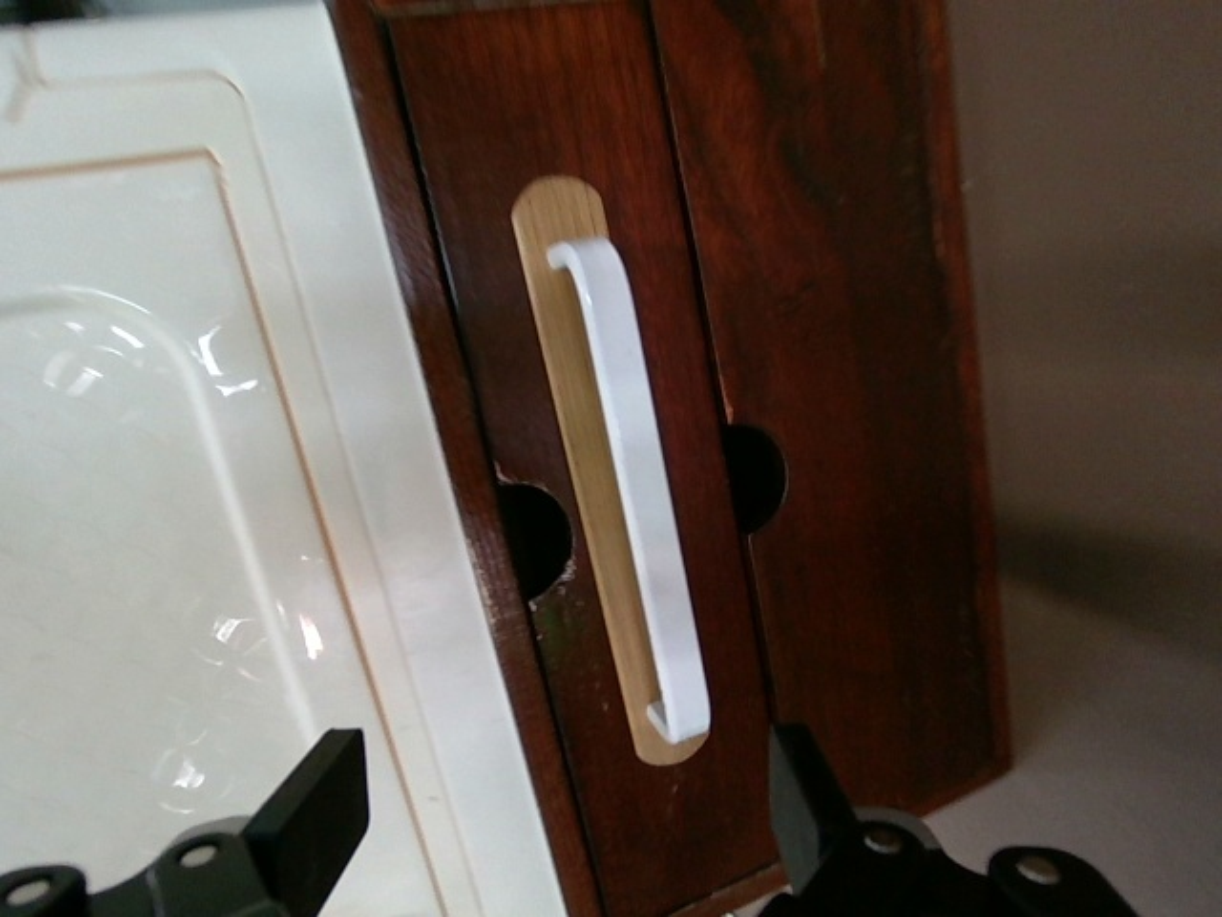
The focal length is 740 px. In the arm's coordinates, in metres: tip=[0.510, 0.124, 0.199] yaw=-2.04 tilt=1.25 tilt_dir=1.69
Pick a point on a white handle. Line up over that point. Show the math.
White handle: at (631, 488)
Spot straight below the gripper: (1194, 469)
Gap right in the image ~ -0.062 m
Gap up in the image ~ -0.003 m
Image right, in the arm's axes = (cos(yaw), sin(yaw)) = (cos(-2.04), sin(-2.04)) = (-0.452, -0.892)
Image up, in the arm's axes = (-sin(yaw), cos(yaw)) = (0.892, -0.452)
Move = gap right * image right + gap up * image up = -0.062 * (-0.452, -0.892) + (-0.003) * (0.892, -0.452) = (0.025, 0.057) m
Target = tip + move = (0.510, 0.124) + (0.025, 0.057) = (0.535, 0.181) m
Distance to move = sqrt(0.025**2 + 0.057**2) = 0.062 m
Lined up before the move (within 0.02 m)? 0.062 >= 0.02, so no
